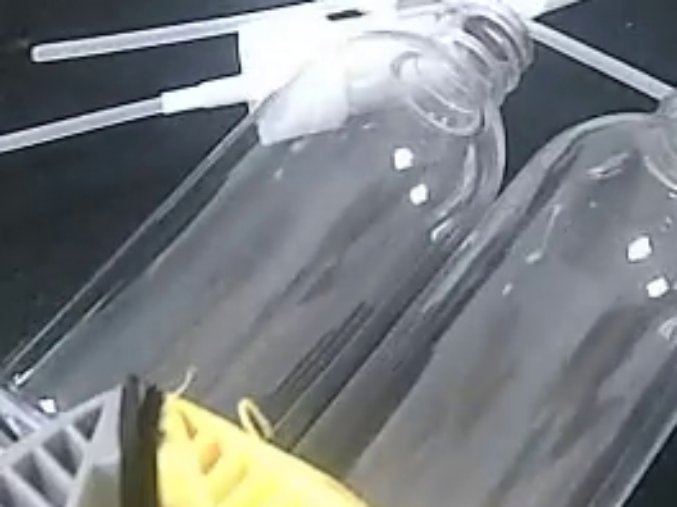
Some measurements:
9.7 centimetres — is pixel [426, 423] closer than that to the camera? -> No.
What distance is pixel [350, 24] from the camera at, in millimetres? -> 237 millimetres.
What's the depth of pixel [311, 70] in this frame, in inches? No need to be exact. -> 9 inches.
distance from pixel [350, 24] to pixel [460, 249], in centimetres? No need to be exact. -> 6 centimetres.
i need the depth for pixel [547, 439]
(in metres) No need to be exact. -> 0.19 metres.
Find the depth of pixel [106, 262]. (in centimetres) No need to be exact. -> 23 centimetres.
